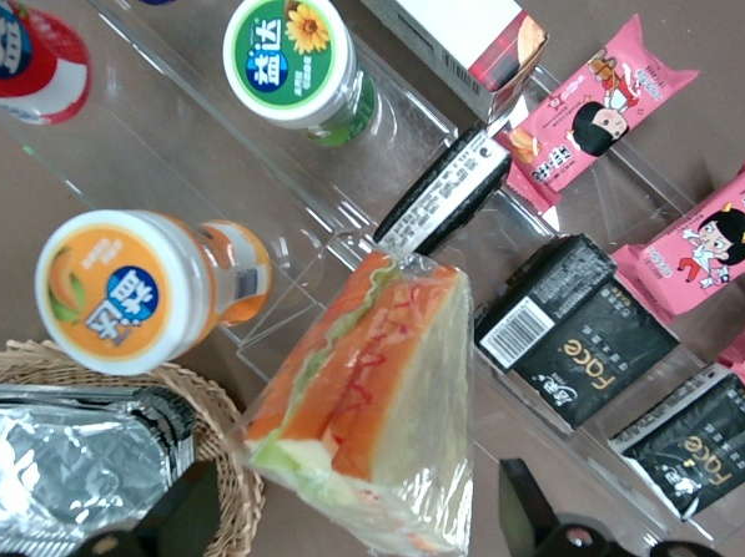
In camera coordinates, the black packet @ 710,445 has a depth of 25.1 cm.
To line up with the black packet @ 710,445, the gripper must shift right.
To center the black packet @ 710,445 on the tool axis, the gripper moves 17.7 cm right and 3.6 cm down.
